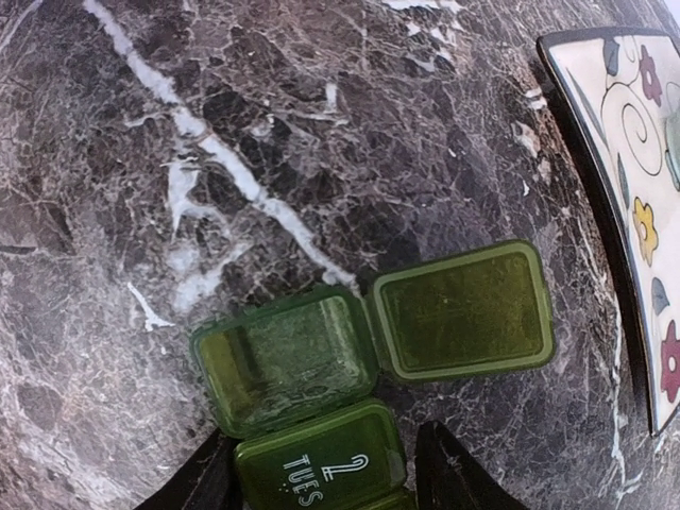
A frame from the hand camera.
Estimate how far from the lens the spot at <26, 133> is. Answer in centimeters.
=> 8.5
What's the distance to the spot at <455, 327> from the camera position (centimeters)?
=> 7.9
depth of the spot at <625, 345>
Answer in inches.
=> 5.4
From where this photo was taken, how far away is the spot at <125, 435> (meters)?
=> 0.088
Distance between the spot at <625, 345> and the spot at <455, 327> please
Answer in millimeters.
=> 137
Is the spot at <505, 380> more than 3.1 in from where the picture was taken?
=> yes
